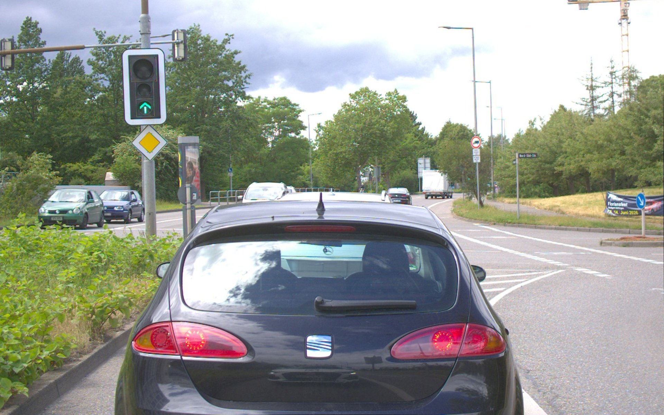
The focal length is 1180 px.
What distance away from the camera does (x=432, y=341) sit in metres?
4.63

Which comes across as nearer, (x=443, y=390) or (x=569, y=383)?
(x=443, y=390)

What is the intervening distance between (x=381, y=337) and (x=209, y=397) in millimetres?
699

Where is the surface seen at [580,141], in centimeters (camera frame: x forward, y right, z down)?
(7923, 1675, -408)

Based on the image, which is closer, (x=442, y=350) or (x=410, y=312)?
(x=442, y=350)

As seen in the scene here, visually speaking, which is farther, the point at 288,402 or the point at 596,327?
the point at 596,327

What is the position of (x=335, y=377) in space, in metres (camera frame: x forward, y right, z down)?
(4.53, 0.02, 0.66)

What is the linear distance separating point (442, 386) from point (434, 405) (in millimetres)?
86

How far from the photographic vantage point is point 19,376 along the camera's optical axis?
24.5 ft

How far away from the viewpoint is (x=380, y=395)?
451 centimetres

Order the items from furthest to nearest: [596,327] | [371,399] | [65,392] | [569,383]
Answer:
[596,327] → [569,383] → [65,392] → [371,399]

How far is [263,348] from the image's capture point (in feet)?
15.1

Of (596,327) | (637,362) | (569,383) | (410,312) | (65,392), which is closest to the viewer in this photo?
(410,312)

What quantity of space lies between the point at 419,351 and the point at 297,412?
55cm

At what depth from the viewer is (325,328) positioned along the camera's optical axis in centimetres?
460

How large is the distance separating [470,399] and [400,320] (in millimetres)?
406

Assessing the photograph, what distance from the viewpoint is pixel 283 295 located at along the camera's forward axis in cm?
538

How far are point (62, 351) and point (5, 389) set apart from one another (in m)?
2.24

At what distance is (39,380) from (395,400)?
11.8 ft

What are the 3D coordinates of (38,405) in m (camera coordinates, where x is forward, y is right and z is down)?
(7.62, -1.87, 1.29)

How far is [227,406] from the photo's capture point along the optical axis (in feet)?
15.2

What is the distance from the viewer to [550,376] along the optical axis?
9.82 m

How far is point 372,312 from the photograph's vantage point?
204 inches
